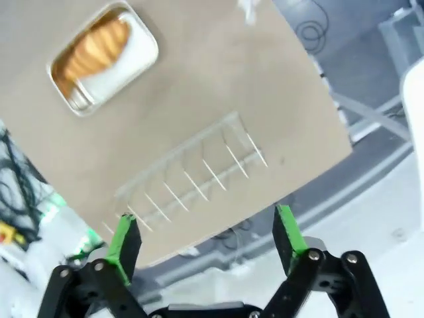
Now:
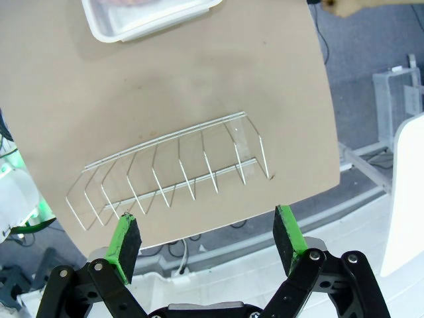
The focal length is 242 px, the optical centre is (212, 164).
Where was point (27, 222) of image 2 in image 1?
[81, 250]
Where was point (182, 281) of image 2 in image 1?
[242, 271]
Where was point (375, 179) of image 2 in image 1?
[403, 134]
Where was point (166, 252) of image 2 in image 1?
[221, 245]
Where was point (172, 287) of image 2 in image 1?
[233, 279]
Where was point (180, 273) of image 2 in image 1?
[239, 263]
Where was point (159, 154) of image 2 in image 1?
[172, 167]
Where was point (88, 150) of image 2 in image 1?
[112, 178]
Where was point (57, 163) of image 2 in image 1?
[90, 194]
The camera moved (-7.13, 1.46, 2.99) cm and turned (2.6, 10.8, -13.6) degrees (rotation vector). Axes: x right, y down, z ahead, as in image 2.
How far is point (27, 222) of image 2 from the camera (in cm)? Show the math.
Match in image 1: (81, 250)
Lens distortion: too large to triangulate
Depth ≈ 56.7 cm
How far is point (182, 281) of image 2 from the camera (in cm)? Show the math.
Match in image 1: (242, 271)
Lens distortion: too large to triangulate
Depth ≈ 159.1 cm
